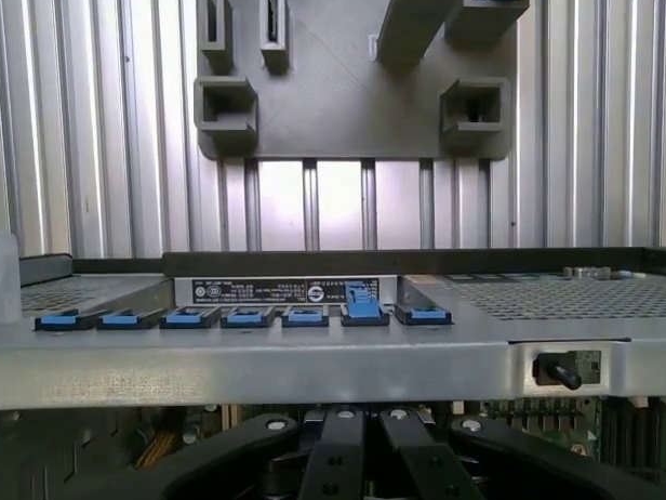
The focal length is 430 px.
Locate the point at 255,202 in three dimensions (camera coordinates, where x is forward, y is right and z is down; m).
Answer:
(0.284, -0.051, -0.031)

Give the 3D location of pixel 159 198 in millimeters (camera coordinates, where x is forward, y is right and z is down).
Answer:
(282, -115, -34)

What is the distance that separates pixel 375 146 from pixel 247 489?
0.733ft

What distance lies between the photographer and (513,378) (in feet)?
0.394

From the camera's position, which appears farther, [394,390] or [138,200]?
[138,200]

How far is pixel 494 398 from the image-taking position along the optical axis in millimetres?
120

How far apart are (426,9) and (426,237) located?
5.39 inches

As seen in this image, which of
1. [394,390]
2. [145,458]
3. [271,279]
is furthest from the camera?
[271,279]

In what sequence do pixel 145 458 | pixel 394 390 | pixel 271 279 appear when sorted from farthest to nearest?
pixel 271 279, pixel 145 458, pixel 394 390

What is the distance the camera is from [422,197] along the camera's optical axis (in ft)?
0.940

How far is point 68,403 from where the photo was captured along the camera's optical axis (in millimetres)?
118

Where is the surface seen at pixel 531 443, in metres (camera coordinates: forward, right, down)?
(0.099, 0.046, 0.045)

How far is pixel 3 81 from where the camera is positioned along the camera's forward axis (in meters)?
0.276

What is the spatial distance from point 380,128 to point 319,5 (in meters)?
0.086

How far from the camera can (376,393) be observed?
0.391 ft

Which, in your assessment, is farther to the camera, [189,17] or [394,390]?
[189,17]

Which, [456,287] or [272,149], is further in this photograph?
[272,149]

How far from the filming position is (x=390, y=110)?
277mm

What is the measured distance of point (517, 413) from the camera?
0.897 ft

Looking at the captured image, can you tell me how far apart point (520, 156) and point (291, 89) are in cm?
15.9

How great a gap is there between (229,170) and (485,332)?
0.677 ft

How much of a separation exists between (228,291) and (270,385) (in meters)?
0.158

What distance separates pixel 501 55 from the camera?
278 mm
